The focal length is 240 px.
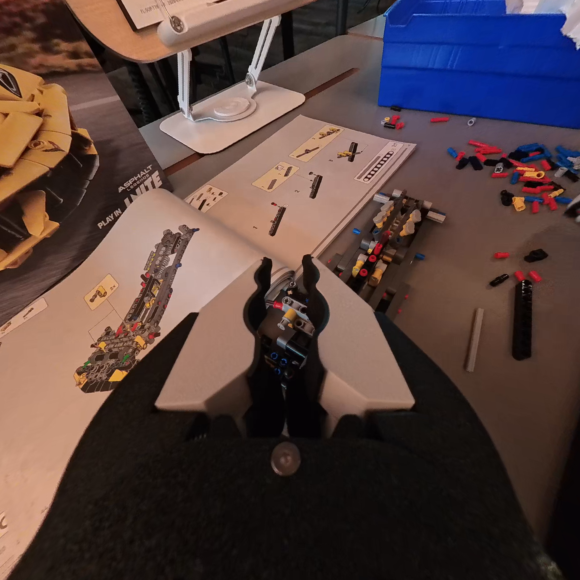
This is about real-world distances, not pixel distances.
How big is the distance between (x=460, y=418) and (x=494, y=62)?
0.439m

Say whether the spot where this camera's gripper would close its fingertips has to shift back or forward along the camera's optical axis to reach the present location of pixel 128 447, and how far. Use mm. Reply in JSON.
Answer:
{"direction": "back", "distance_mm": 98}

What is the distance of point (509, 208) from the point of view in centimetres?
25.5

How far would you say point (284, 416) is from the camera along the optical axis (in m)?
0.171

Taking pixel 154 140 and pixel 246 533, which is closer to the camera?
pixel 246 533

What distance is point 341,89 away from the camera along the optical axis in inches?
17.26

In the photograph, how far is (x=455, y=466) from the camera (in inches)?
2.06

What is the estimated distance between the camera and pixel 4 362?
0.214 metres

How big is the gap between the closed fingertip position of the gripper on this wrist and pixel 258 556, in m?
0.128

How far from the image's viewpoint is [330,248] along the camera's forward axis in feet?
0.815

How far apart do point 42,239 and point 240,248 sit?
0.192m

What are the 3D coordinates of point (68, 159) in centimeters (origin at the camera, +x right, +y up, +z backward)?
(-20.4, 12.0, -22.4)

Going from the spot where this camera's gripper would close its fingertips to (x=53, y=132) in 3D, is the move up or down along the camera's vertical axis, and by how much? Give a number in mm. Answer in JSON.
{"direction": "up", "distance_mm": 121}

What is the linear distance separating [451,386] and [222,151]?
40.9cm

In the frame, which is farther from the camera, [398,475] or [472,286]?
[472,286]

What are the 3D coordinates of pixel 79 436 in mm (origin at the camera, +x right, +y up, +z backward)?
(-154, -107, -178)

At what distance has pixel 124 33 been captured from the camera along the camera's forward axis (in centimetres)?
23.7

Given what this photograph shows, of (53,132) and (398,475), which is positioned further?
(53,132)

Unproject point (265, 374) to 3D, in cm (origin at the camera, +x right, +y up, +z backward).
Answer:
(-1.8, -6.2, -17.9)

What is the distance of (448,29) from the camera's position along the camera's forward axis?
29.1 cm

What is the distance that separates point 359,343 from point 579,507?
0.168 metres

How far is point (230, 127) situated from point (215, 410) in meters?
0.452

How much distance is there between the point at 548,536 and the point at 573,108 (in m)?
0.445

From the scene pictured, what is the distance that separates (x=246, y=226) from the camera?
271mm

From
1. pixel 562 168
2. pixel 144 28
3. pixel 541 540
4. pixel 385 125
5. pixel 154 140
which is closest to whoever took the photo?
pixel 541 540

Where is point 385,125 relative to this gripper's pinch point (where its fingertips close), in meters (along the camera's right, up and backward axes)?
(0.141, 0.227, -0.204)

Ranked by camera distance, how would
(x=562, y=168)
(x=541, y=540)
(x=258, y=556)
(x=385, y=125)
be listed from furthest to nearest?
1. (x=385, y=125)
2. (x=562, y=168)
3. (x=541, y=540)
4. (x=258, y=556)
